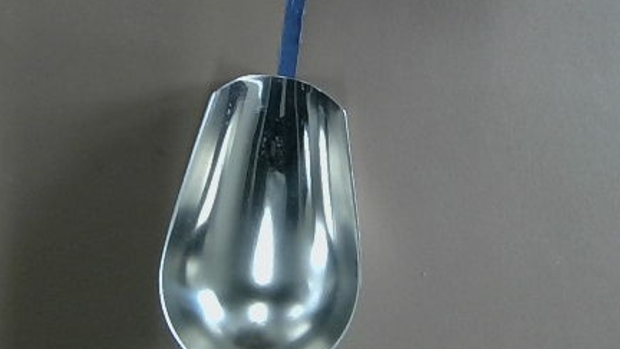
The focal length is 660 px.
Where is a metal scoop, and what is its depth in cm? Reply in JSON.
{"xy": [260, 269], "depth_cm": 33.3}
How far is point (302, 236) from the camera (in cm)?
33.7
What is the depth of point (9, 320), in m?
0.36
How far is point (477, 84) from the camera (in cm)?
36.2
